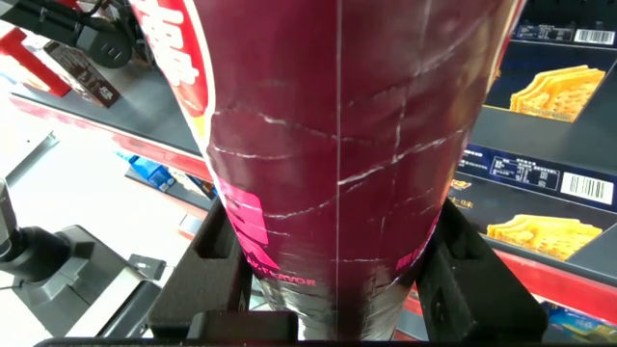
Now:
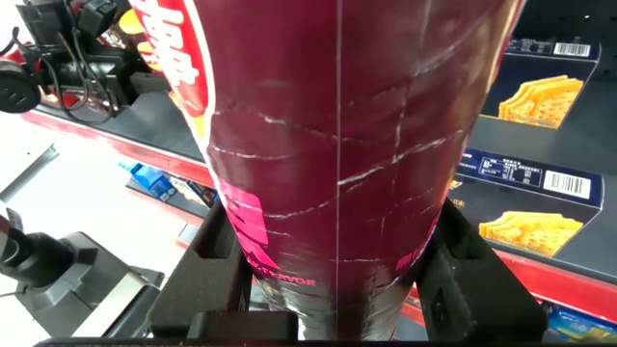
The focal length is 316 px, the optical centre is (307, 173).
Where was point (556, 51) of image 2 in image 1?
[577, 38]
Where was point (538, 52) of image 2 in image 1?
[557, 39]
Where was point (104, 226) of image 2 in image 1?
[106, 215]
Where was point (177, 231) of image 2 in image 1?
[178, 221]
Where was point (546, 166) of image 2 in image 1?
[563, 167]
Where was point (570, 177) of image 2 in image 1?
[590, 180]
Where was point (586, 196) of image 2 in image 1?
[608, 201]
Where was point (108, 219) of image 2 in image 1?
[109, 207]
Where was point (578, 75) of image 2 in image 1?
[600, 65]
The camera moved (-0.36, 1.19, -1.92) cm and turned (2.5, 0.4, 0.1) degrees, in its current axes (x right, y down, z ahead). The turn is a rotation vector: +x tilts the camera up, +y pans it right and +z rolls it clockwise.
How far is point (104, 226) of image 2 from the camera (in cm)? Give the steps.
Same point in image 1: (106, 215)
Lens distortion: small
With the camera's turn undone = (106, 215) rotated by (-2.5, -0.4, -0.1) degrees = (102, 230)
Parallax in y = 230 - 226 = 4 px, too small to triangulate
Depth by eye ≈ 172.0 cm
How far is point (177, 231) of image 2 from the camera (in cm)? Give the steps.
Same point in image 1: (178, 221)
Lens distortion: small
With the camera's turn undone = (178, 221) rotated by (-2.5, -0.4, -0.1) degrees = (175, 236)
Parallax in y = 236 - 231 = 5 px, too small to triangulate
Depth by eye ≈ 146.9 cm
